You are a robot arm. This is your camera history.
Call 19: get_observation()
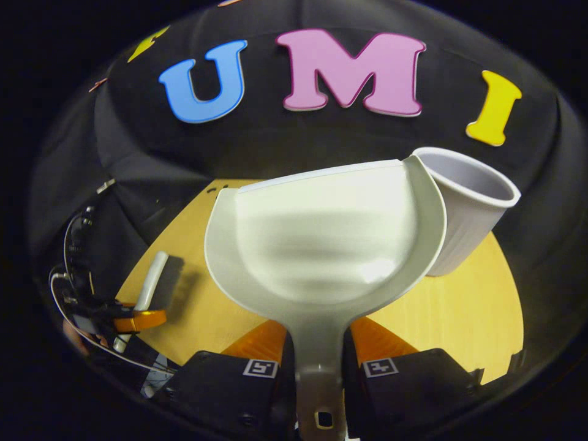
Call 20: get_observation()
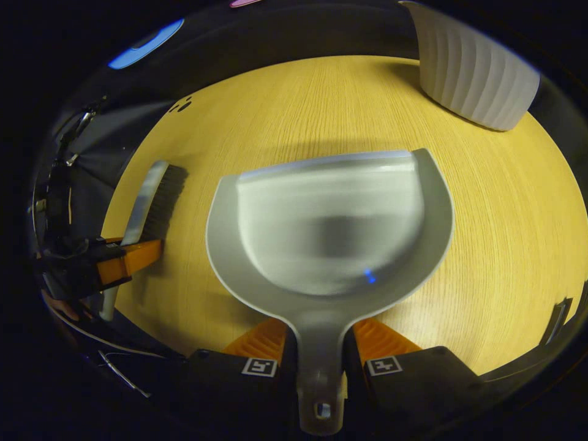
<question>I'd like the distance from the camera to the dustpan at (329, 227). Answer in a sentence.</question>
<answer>The camera depth at the dustpan at (329, 227) is 0.164 meters.</answer>
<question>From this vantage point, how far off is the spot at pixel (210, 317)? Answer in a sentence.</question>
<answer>The distance between the lens and the spot at pixel (210, 317) is 0.173 meters.</answer>
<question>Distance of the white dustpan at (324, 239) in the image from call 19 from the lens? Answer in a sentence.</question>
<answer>In camera coordinates, the white dustpan at (324, 239) in the image from call 19 has a depth of 0.162 meters.</answer>
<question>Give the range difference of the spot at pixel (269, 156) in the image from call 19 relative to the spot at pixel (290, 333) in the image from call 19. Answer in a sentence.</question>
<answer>Relative to the spot at pixel (290, 333) in the image from call 19, the spot at pixel (269, 156) in the image from call 19 is further back by 0.346 meters.</answer>
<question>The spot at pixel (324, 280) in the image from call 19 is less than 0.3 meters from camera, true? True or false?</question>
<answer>true</answer>
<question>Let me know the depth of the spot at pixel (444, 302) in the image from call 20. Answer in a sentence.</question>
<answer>The range from the camera to the spot at pixel (444, 302) in the image from call 20 is 0.114 meters.</answer>
